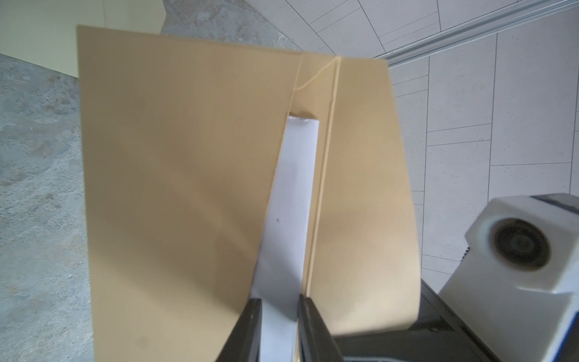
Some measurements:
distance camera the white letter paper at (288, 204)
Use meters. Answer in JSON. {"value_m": 0.086}
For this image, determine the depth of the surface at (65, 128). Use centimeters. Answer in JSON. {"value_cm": 25.0}
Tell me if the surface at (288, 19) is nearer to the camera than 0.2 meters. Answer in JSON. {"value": false}
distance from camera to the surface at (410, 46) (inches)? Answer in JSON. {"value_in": 21.7}
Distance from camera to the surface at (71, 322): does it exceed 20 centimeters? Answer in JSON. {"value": true}
